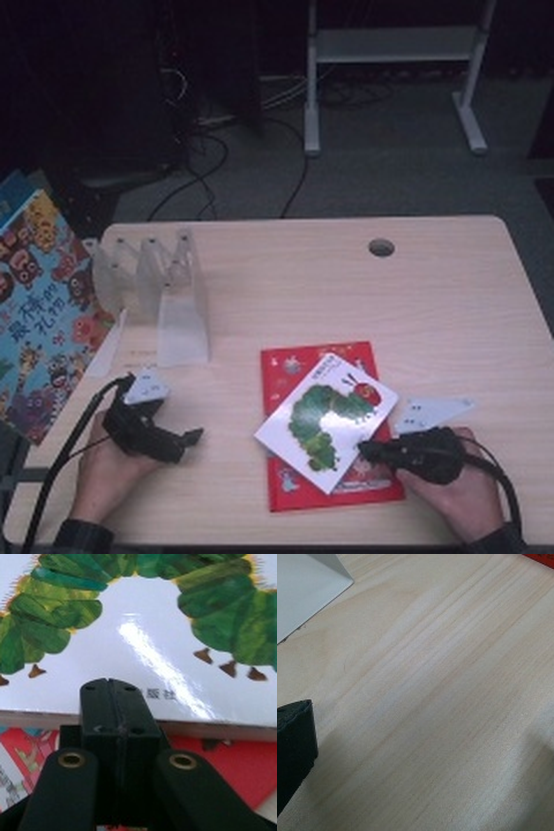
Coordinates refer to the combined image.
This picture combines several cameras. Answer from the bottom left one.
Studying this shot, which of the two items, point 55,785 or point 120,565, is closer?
point 55,785

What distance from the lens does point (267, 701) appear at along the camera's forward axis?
11.9cm

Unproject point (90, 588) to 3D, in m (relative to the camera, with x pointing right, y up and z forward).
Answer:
(-0.021, 0.046, 0.143)

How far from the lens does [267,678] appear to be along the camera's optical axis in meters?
0.12

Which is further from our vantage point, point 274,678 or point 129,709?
point 274,678

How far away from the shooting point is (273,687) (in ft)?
0.40

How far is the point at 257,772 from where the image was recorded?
120 mm

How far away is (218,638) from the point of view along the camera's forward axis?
13.2cm

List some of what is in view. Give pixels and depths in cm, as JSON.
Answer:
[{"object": "white caterpillar picture book", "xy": [178, 612], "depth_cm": 13.7}]

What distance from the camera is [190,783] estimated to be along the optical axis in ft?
0.21

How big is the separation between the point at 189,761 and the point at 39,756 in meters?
0.07

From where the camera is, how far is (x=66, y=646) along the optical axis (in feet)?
0.42

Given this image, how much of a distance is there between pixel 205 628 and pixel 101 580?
5.0cm

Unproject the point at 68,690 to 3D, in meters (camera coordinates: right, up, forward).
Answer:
(-0.025, 0.001, 0.117)

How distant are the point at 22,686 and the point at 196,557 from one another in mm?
98

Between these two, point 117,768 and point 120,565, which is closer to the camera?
point 117,768

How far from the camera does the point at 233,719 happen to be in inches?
4.52

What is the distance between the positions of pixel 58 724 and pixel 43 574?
7.4cm
